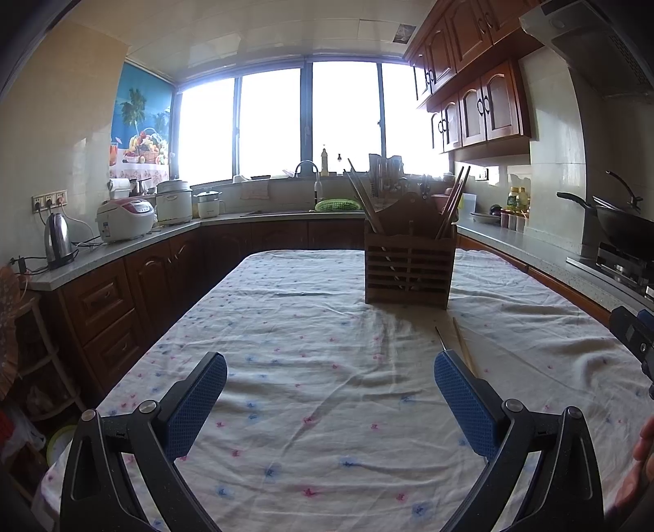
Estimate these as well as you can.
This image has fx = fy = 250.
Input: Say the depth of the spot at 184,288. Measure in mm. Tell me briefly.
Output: 1268 millimeters, roughly.
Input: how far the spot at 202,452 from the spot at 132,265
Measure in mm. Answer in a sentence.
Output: I'd say 1040 millimeters.
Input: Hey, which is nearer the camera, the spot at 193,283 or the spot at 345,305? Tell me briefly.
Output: Looks like the spot at 345,305.
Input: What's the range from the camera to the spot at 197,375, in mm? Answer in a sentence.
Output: It's roughly 78 millimeters from the lens.
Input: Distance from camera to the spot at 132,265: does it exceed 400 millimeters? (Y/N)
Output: Y
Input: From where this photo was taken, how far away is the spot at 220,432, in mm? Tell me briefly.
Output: Looks like 171 millimeters.
